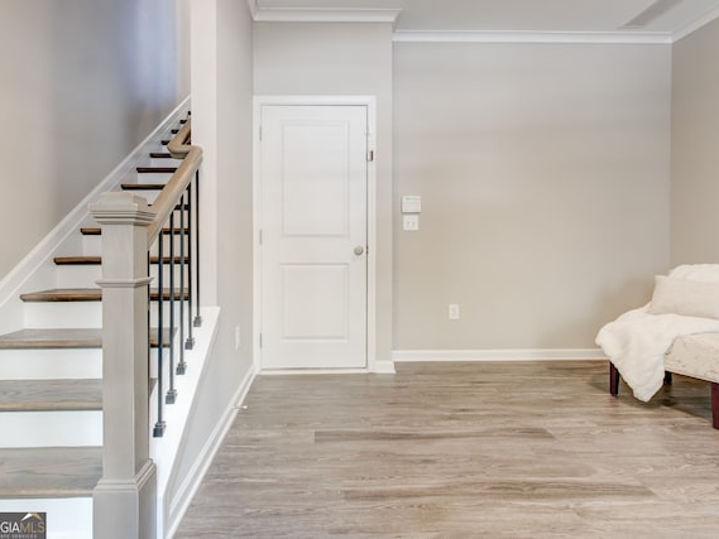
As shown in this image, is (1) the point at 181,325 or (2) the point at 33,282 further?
(2) the point at 33,282

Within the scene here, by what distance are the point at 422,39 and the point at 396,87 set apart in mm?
441

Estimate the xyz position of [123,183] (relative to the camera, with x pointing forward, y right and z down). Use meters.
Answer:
(3.06, -1.61, -0.59)

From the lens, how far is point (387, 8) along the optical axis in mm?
3180

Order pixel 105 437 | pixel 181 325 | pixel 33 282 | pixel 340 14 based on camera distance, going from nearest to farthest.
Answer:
pixel 105 437 → pixel 181 325 → pixel 33 282 → pixel 340 14

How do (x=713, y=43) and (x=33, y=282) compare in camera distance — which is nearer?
(x=33, y=282)

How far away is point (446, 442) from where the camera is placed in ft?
7.11

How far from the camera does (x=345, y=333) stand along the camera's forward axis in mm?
3404

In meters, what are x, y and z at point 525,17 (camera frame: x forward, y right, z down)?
(3.32, 1.26, -1.91)

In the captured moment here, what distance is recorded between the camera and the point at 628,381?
2.55 meters

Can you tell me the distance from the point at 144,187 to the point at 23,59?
0.90m

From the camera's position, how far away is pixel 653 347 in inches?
97.8

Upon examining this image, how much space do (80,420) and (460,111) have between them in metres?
3.26

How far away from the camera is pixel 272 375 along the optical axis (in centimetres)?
331

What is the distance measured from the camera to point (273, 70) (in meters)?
3.31

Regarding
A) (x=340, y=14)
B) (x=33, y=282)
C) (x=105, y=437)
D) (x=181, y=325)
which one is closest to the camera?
(x=105, y=437)

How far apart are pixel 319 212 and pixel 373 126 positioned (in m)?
0.77

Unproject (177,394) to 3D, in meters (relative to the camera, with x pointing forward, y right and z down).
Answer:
(1.77, -0.72, 0.50)

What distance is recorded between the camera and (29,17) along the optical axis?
7.42ft

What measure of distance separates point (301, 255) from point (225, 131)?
119 centimetres

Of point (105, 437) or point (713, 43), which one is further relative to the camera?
point (713, 43)

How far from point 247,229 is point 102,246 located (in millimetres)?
1746

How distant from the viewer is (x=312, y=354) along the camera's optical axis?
3.41m
